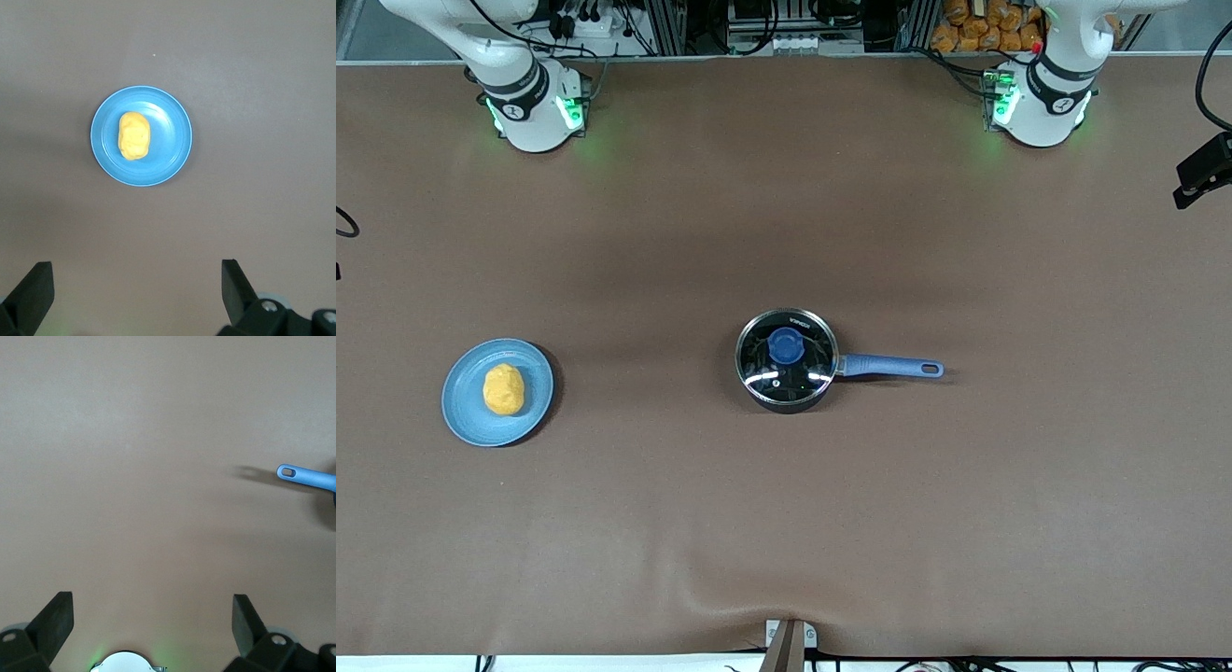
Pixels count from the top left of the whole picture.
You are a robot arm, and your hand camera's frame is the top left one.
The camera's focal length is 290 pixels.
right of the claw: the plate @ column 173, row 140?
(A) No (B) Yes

(B)

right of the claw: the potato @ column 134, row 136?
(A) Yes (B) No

(B)

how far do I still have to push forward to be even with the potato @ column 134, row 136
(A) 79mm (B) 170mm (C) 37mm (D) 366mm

(D)

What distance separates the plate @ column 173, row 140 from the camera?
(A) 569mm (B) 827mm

(A)

